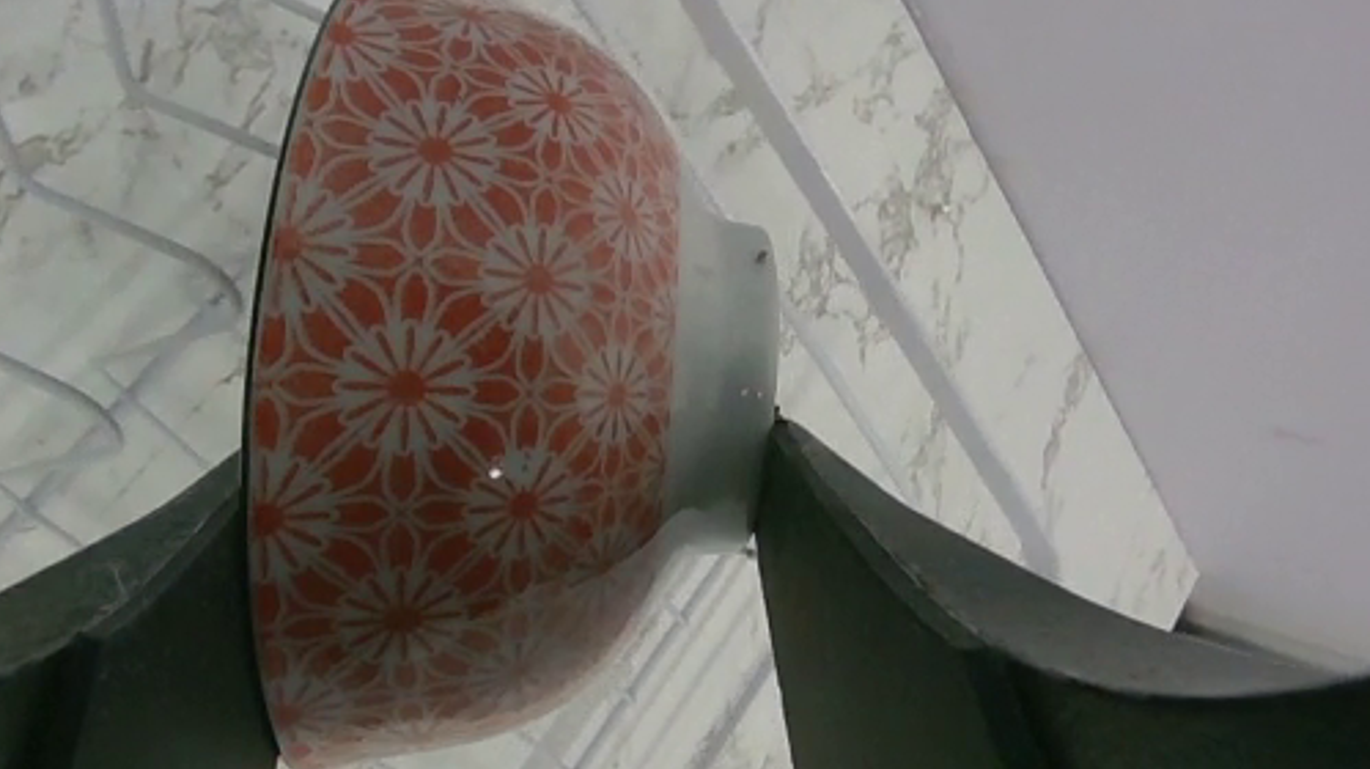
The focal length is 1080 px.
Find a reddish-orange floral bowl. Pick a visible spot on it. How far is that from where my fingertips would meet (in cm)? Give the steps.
Where the fingertips would meet: pixel (530, 443), depth ≈ 14.9 cm
Reddish-orange floral bowl: pixel (514, 333), depth ≈ 11.1 cm
Forward = object depth - fingertip depth = 11.1 - 14.9 = -3.8 cm
Right of the fingertips ≈ -0.1 cm
Down from the fingertips ≈ -1.7 cm
Distance = √(forward² + right² + down²) = √((-3.8)² + (-0.1)² + (-1.7)²) = 4.2 cm
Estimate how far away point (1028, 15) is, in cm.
38.5
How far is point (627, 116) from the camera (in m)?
0.130
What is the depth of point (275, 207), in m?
0.110
